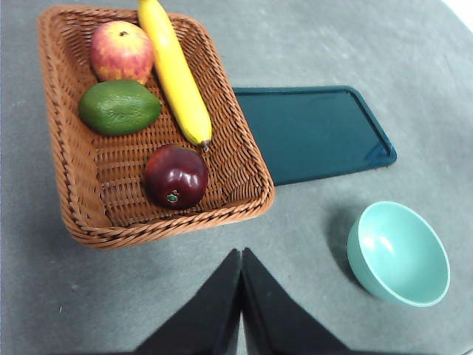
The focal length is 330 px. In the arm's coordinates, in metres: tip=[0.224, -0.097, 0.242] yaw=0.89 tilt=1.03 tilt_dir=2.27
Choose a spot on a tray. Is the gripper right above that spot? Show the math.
Tray: at (315, 134)
Spot straight below the gripper: below the picture
Gap right in the picture ≈ 0.176 m
Gap up in the picture ≈ 0.304 m
Picture right, in the arm's axes = (cos(yaw), sin(yaw)) = (cos(0.89), sin(0.89)) = (0.629, 0.777)
Picture up, in the arm's axes = (-sin(yaw), cos(yaw)) = (-0.777, 0.629)
Move = gap right * picture right + gap up * picture up = 0.176 * (0.629, 0.777) + 0.304 * (-0.777, 0.629) = (-0.126, 0.328) m
Goal = tip + move = (0.224, -0.097) + (-0.126, 0.328) = (0.098, 0.231) m
Distance to move = sqrt((-0.126)^2 + 0.328^2) = 0.351 m
Lined up (within 0.02 m)? 0.351 >= 0.02, so no
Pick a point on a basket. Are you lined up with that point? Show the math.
Basket: at (71, 158)
Spot straight below the gripper: below the picture
Gap right in the picture ≈ -0.111 m
Gap up in the picture ≈ 0.139 m
Picture right, in the arm's axes = (cos(yaw), sin(yaw)) = (cos(0.89), sin(0.89)) = (0.629, 0.777)
Picture up, in the arm's axes = (-sin(yaw), cos(yaw)) = (-0.777, 0.629)
Move = gap right * picture right + gap up * picture up = -0.111 * (0.629, 0.777) + 0.139 * (-0.777, 0.629) = (-0.178, 0.001) m
Goal = tip + move = (0.224, -0.097) + (-0.178, 0.001) = (0.046, -0.096) m
Distance to move = sqrt((-0.178)^2 + 0.001^2) = 0.178 m
Lined up (within 0.02 m)? 0.178 >= 0.02, so no
